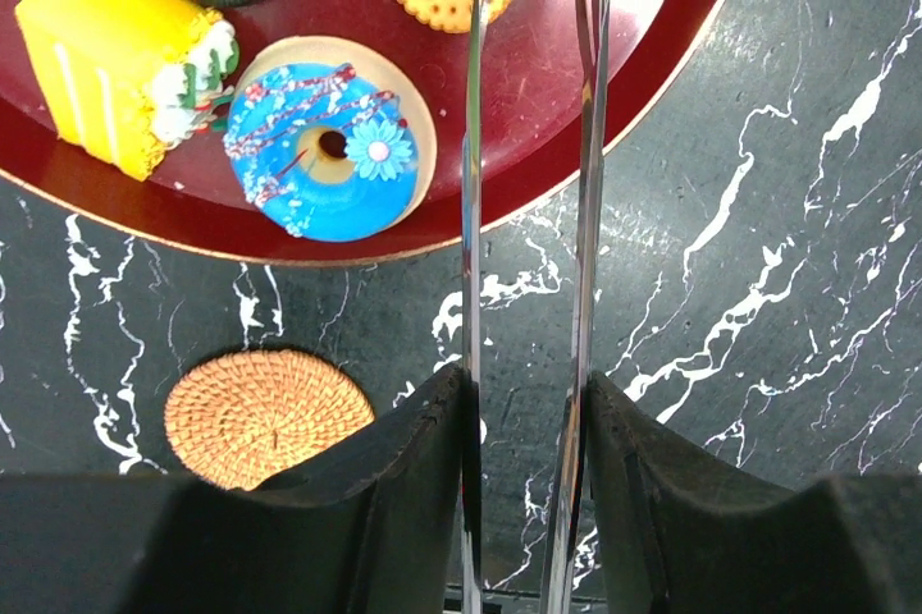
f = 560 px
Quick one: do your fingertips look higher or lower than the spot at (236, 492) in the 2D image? higher
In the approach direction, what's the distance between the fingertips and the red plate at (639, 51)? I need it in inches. 4.6
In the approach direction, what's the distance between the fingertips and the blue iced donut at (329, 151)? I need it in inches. 3.6
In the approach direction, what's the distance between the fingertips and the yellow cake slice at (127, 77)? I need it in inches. 2.6
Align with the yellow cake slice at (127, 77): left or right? left
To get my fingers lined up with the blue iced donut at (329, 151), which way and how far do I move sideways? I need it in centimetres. left: 7.1
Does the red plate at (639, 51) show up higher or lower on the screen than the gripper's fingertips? higher
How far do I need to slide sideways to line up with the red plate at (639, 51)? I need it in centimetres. right: 4.1
